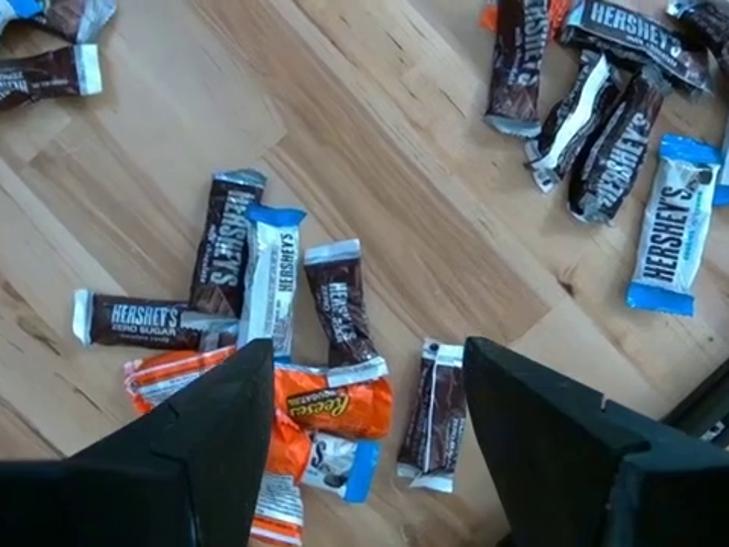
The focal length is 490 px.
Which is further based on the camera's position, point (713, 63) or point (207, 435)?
point (713, 63)

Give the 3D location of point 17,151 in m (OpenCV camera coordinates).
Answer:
(-0.193, -0.068, 0.259)

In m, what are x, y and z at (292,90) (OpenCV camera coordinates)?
(-0.040, -0.101, 0.269)

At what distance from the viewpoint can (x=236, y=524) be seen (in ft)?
0.25

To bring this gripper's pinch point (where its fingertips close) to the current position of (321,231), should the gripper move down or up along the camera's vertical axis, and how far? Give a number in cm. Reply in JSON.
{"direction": "up", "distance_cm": 4.2}

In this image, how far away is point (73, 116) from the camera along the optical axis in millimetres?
261

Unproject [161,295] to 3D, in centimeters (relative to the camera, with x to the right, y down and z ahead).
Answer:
(-11.2, 1.2, 26.6)

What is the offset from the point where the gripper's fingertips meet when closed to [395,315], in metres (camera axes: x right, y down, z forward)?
(0.014, 0.004, 0.165)

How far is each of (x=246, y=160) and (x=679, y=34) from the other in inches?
9.62

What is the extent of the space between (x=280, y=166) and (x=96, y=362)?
0.15m

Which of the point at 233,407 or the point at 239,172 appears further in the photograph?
the point at 239,172

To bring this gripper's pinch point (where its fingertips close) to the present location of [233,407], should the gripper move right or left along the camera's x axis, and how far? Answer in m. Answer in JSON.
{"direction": "left", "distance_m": 0.022}

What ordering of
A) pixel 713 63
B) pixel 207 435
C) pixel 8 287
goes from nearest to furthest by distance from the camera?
pixel 207 435, pixel 8 287, pixel 713 63

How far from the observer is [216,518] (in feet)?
0.22

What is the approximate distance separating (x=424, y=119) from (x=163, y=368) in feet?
0.64

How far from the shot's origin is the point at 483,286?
27.8 centimetres

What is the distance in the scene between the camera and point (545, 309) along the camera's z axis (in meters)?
0.28

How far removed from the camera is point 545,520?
0.08 metres

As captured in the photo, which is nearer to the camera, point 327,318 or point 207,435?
point 207,435

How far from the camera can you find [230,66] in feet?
0.87

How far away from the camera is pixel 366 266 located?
0.27 meters

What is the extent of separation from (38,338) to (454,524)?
0.26 metres

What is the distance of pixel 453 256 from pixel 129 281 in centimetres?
18.0

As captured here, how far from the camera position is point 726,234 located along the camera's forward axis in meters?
0.29

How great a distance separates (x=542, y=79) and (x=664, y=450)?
0.26 m

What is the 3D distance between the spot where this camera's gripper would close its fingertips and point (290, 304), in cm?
15.3

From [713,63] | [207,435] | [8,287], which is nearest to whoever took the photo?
[207,435]
